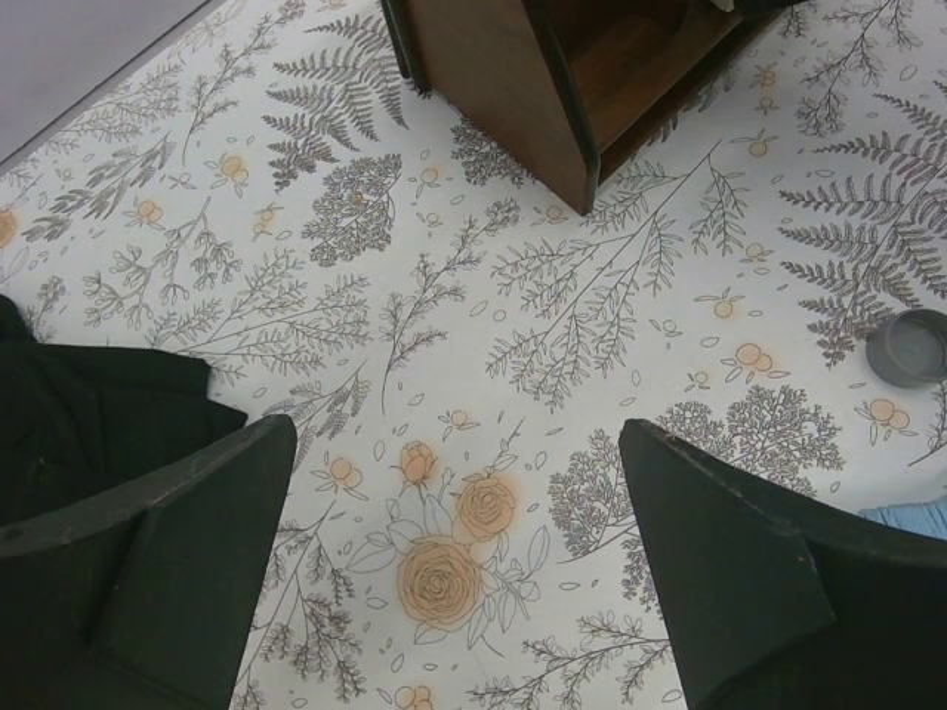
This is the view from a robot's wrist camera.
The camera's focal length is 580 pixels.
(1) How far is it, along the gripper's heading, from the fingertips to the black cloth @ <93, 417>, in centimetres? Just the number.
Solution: 8.4
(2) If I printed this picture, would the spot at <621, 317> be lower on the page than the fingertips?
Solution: no
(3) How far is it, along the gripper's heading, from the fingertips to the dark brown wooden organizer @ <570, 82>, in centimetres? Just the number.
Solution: 14.6
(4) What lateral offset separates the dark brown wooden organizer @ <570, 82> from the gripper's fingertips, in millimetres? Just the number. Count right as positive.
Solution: 43
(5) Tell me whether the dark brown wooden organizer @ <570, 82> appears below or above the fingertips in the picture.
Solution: above
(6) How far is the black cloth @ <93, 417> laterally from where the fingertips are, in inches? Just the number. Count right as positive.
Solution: -7.4
